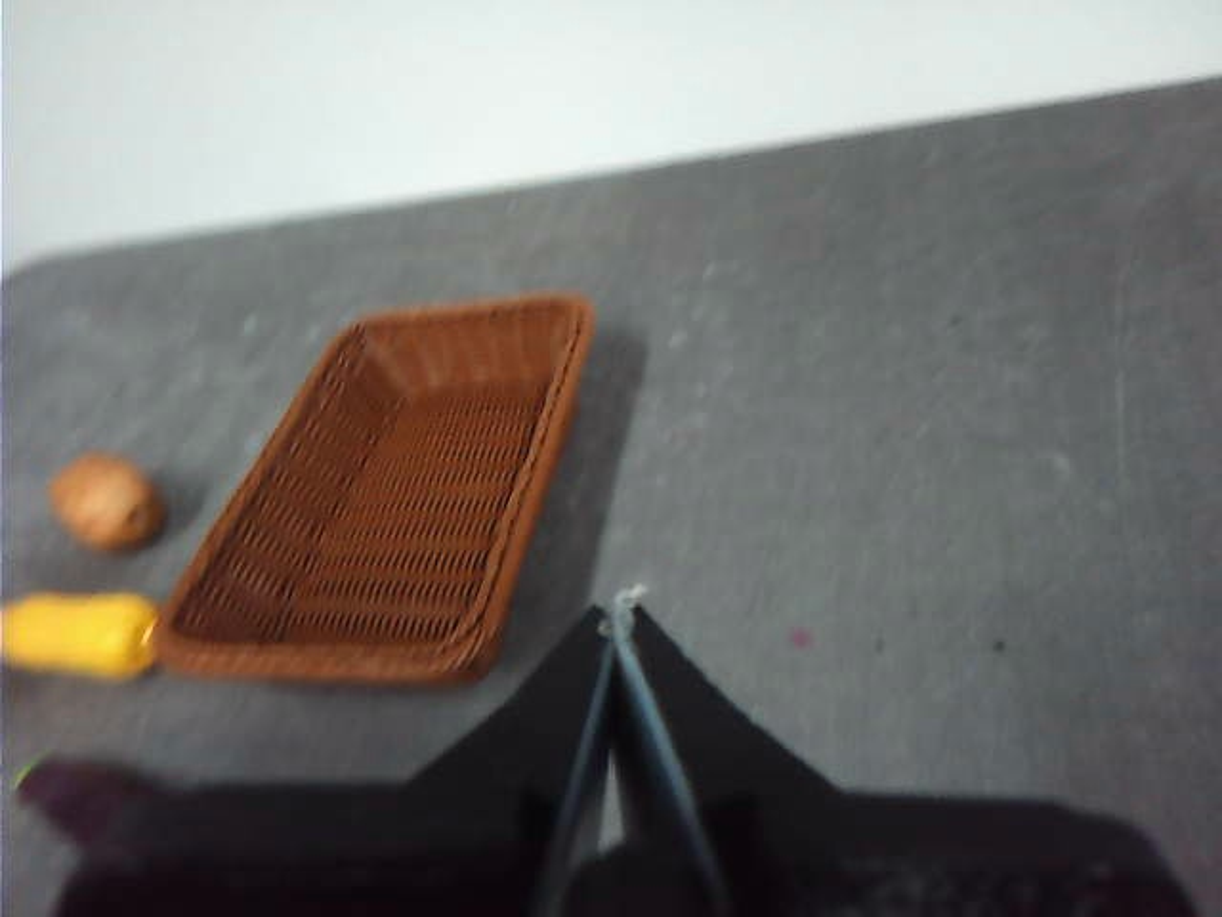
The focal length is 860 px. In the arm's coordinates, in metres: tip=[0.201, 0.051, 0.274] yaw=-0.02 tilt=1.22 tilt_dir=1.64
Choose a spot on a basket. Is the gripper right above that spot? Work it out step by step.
Basket: pixel (392, 497)
Spot straight below the gripper: below the picture
Offset right in the picture ~ -0.208 m
Offset up in the picture ~ 0.312 m
Picture right, in the arm's axes = (cos(yaw), sin(yaw)) = (cos(-0.02), sin(-0.02)) = (1.000, -0.020)
Picture up, in the arm's axes = (-sin(yaw), cos(yaw)) = (0.020, 1.000)
Move = offset right * picture right + offset up * picture up = -0.208 * (1.000, -0.020) + 0.312 * (0.020, 1.000) = (-0.202, 0.316) m
New position = tip + move = (0.201, 0.051) + (-0.202, 0.316) = (-0.001, 0.367) m
Distance to move = sqrt((-0.202)**2 + 0.316**2) = 0.375 m
Lined up (within 0.02 m)? 0.375 >= 0.02, so no
